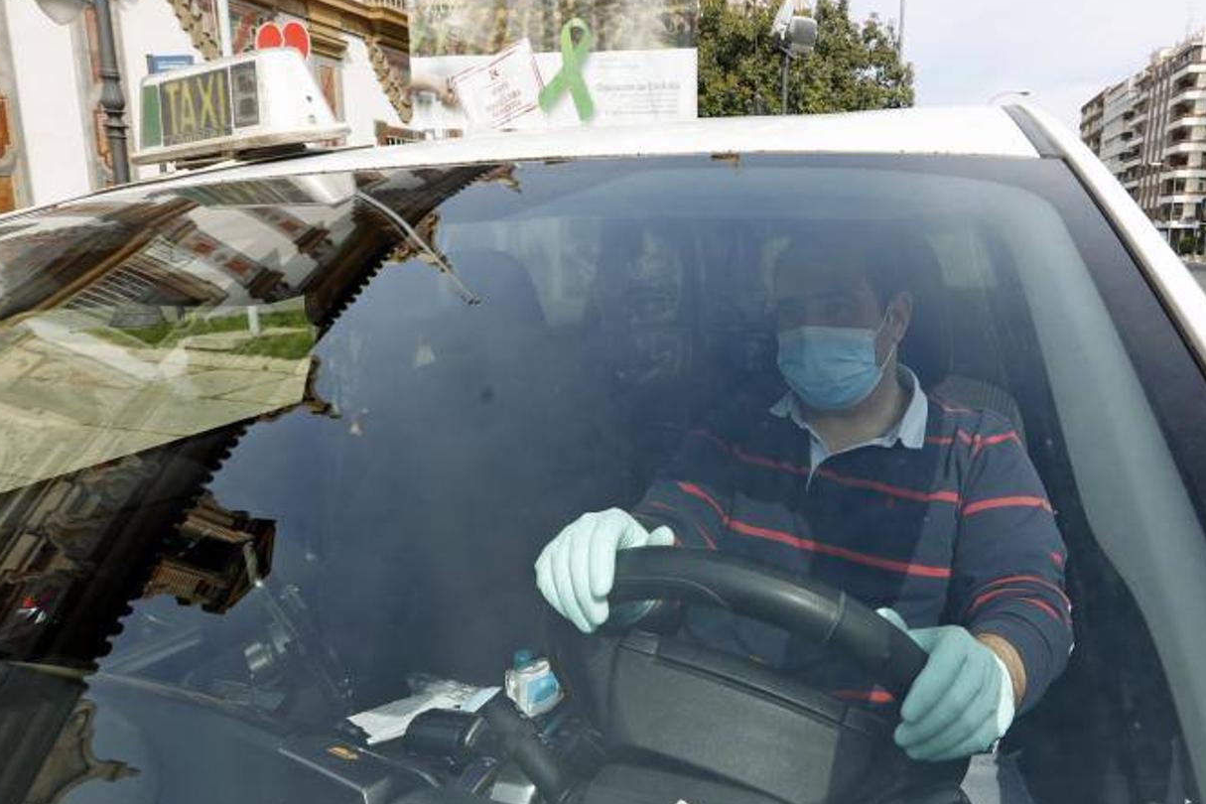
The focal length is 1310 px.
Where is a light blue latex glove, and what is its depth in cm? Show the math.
Position in the image: (953, 695)
Opposite edges: (947, 627), (959, 757)
Size in the image = sqrt((959 - 947)**2 + (757 - 627)**2) = 131 px
Physical size ~ 11.6 cm
Distance from the camera = focal length * physical size / size in the image = 1310 * 11.6 / 131 = 116.0 cm
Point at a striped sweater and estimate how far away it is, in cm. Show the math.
Position in the image: (876, 531)
Opposite edges: (650, 487), (1063, 571)
Size in the image = sqrt((1063 - 650)**2 + (571 - 487)**2) = 421 px
Physical size ~ 41.9 cm
Distance from the camera = focal length * physical size / size in the image = 1310 * 41.9 / 421 = 130.4 cm
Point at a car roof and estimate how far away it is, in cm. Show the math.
Position in the image: (697, 141)
Opposite edges: (199, 176), (1015, 129)
Size in the image = sqrt((1015 - 199)**2 + (176 - 129)**2) = 817 px
Physical size ~ 106.4 cm
Distance from the camera = focal length * physical size / size in the image = 1310 * 106.4 / 817 = 170.6 cm
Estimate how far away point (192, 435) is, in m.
1.47
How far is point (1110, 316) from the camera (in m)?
1.30
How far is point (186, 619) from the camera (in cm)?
129.9
